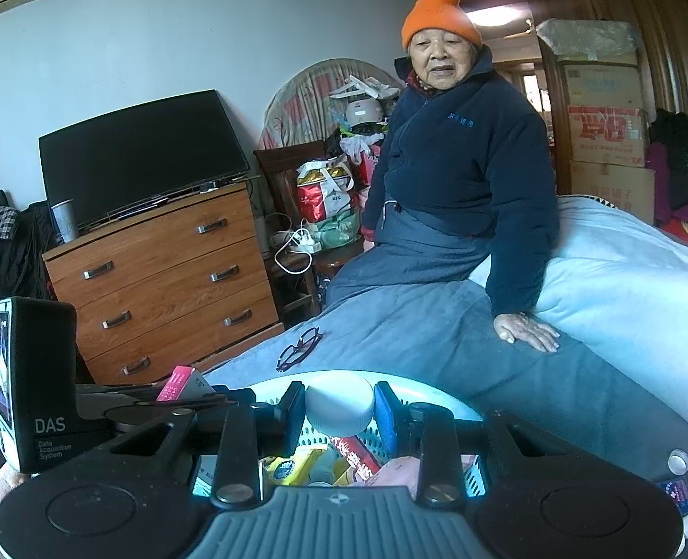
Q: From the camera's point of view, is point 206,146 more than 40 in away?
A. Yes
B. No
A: A
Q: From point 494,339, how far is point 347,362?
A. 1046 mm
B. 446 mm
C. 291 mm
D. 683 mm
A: C
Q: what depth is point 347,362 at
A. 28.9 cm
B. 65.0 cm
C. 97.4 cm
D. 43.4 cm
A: B
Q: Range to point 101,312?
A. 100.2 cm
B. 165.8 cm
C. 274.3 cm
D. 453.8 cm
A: A
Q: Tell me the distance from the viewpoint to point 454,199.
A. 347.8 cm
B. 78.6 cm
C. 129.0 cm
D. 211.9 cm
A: B
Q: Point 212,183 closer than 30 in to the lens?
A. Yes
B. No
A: B
